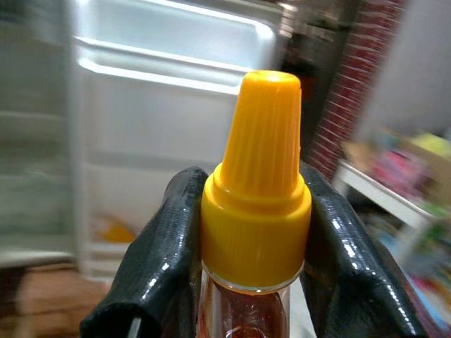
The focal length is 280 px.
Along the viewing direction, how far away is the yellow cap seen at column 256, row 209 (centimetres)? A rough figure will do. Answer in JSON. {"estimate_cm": 6}
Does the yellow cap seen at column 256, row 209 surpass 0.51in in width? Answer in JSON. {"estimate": true}
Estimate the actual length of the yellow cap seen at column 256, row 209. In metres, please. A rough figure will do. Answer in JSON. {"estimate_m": 0.05}
